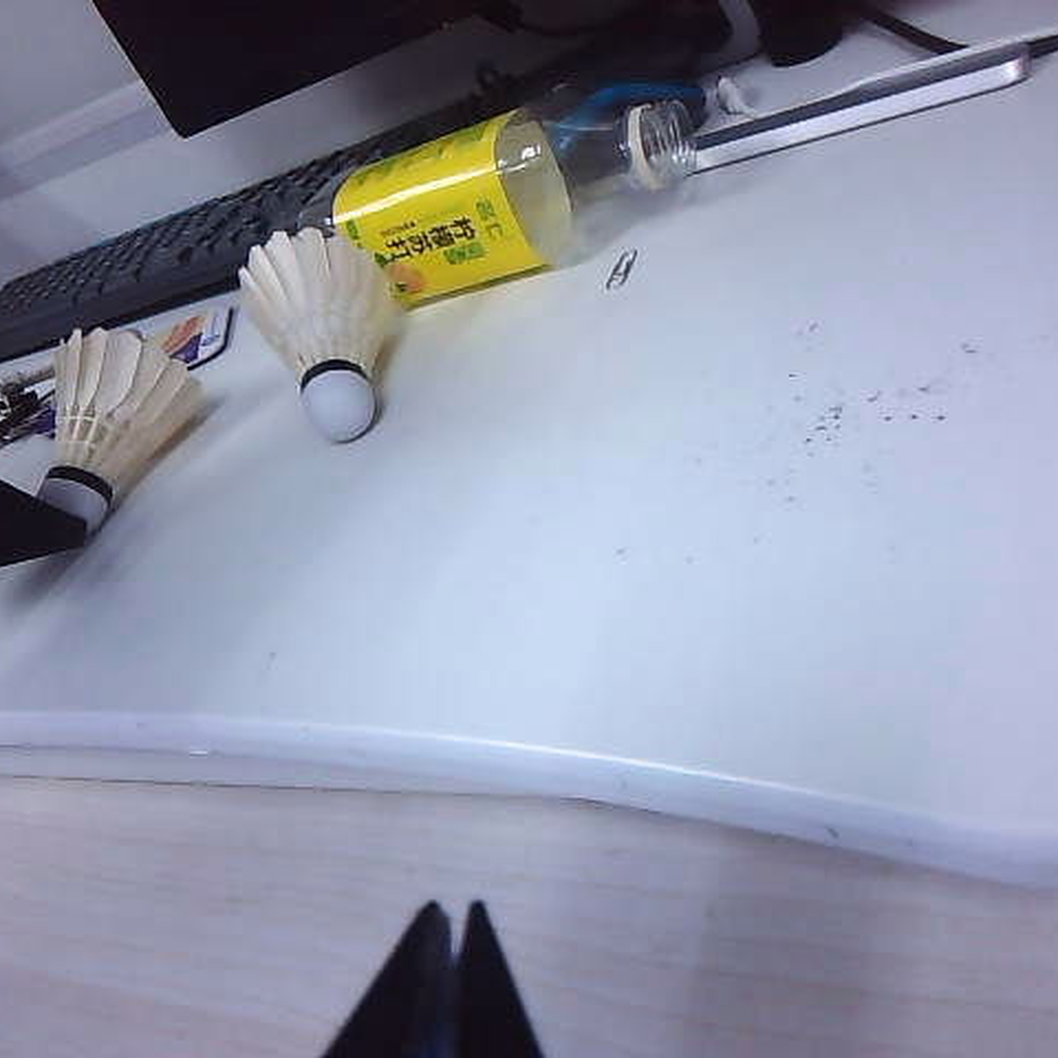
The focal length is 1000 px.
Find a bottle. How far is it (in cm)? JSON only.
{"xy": [477, 208], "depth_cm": 41.0}
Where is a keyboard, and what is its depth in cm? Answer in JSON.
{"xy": [186, 254], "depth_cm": 61.3}
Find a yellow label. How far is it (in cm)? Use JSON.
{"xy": [433, 210], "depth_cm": 41.9}
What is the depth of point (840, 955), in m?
0.22
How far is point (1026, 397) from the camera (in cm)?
24.4
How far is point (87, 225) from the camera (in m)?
0.79
